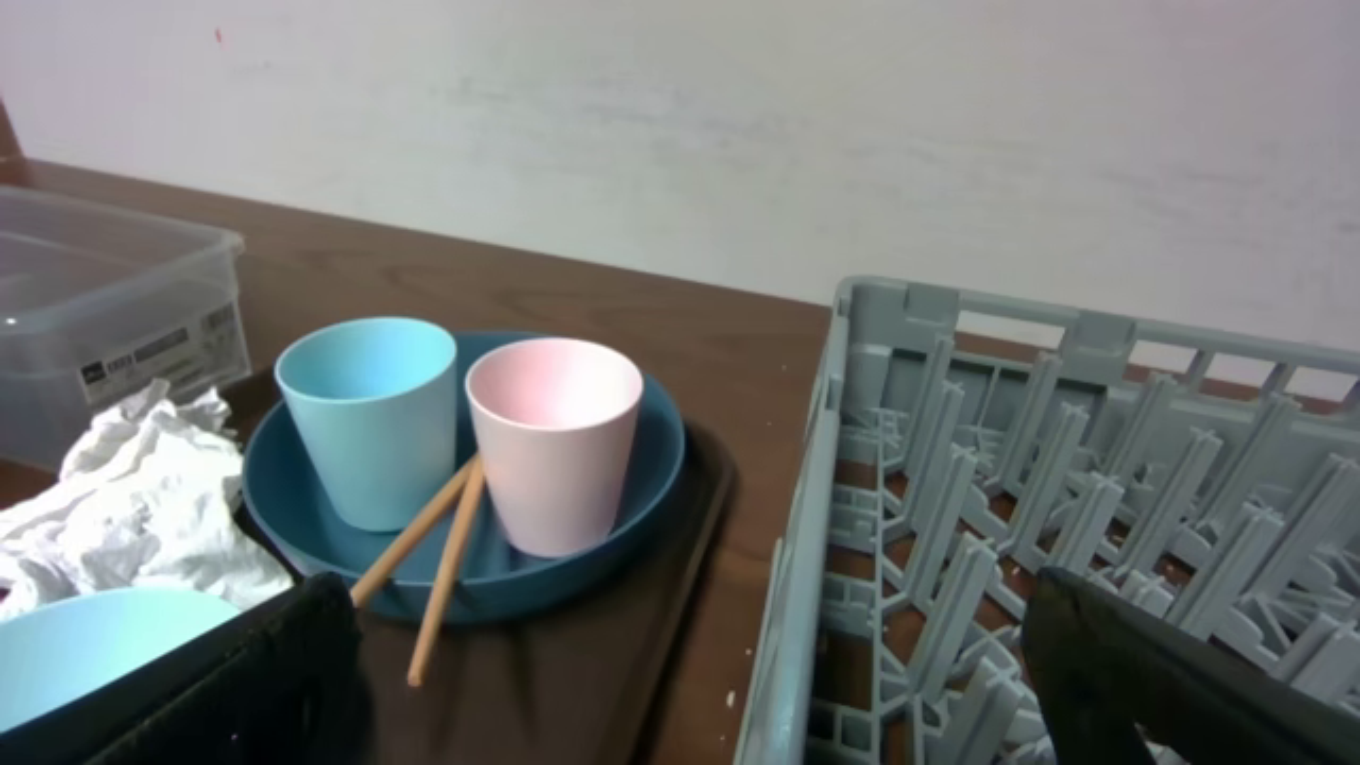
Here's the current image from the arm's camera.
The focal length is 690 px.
### What would a ruler say the light-blue cup at <366, 375> is, lengthwise, in centimeters? A rough figure will do.
~10 centimeters

### Which of these two is further from the camera: the dark-blue dish at <513, 583>, the light-blue cup at <366, 375>?
the light-blue cup

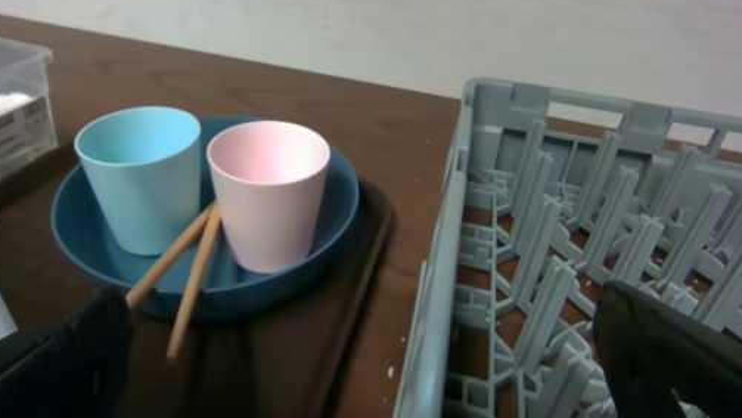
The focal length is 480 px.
### Which of these two is further from the camera: the dark-blue dish at <239, 291>, the light-blue cup at <137, 145>?
the light-blue cup

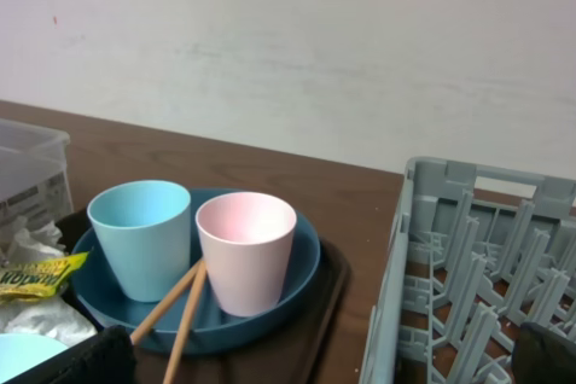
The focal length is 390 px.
### Which of these two is further from the camera: the dark-blue dish at <222, 331>, the light-blue cup at <139, 213>?
the light-blue cup

